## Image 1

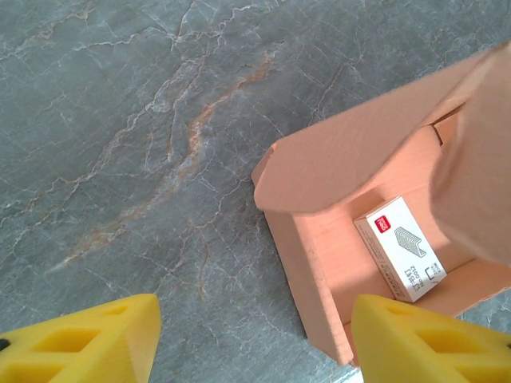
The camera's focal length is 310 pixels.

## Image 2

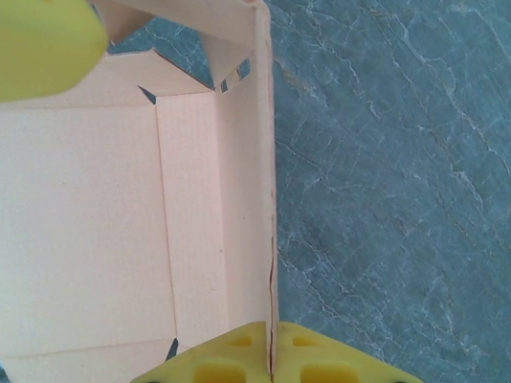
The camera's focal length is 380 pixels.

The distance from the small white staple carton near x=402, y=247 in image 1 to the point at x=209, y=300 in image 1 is 4 in.
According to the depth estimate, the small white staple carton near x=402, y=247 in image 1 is 7 in from the camera.
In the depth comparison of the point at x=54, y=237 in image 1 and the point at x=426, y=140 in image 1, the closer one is the point at x=54, y=237 in image 1.
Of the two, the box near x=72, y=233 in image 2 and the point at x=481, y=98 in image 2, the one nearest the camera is the box near x=72, y=233 in image 2.
